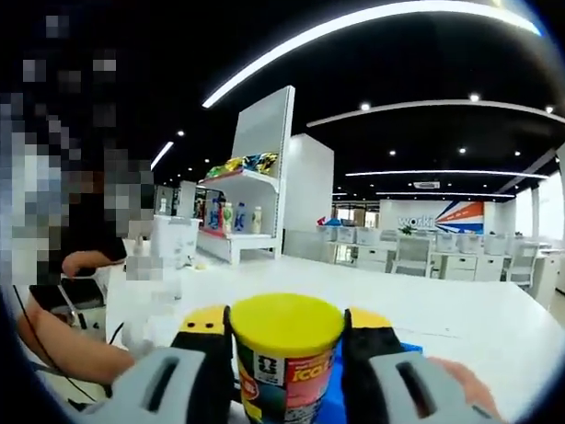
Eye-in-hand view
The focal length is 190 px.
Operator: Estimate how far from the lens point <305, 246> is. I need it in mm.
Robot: 2230 mm
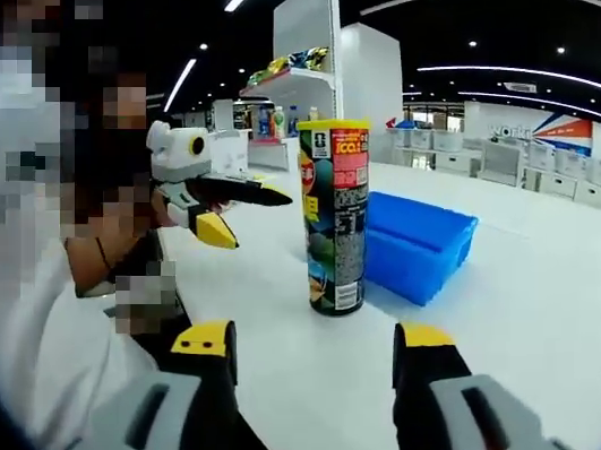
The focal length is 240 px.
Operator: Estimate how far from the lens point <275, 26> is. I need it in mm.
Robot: 1407 mm
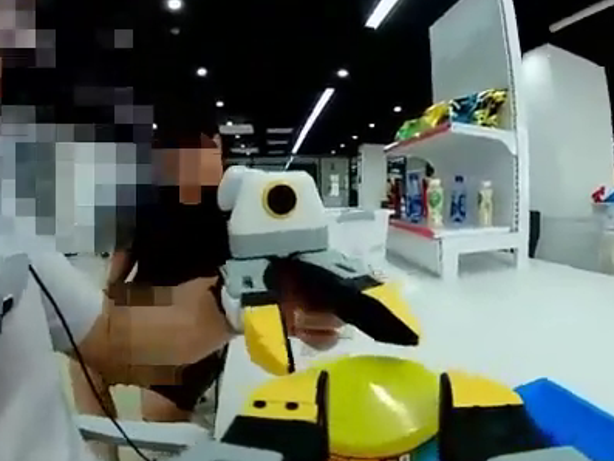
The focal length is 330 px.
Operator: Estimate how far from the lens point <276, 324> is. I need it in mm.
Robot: 164 mm
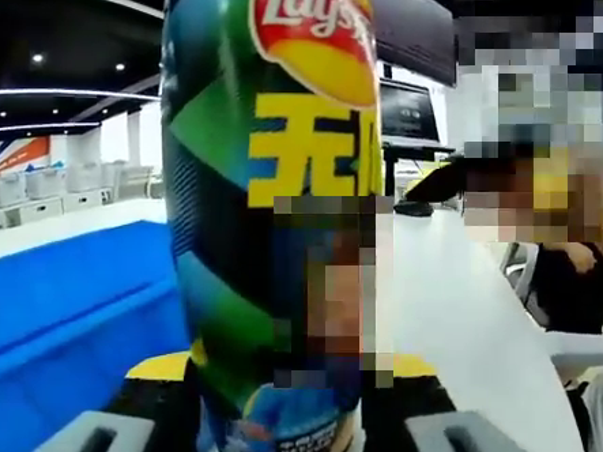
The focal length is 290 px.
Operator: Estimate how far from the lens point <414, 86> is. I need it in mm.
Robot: 933 mm
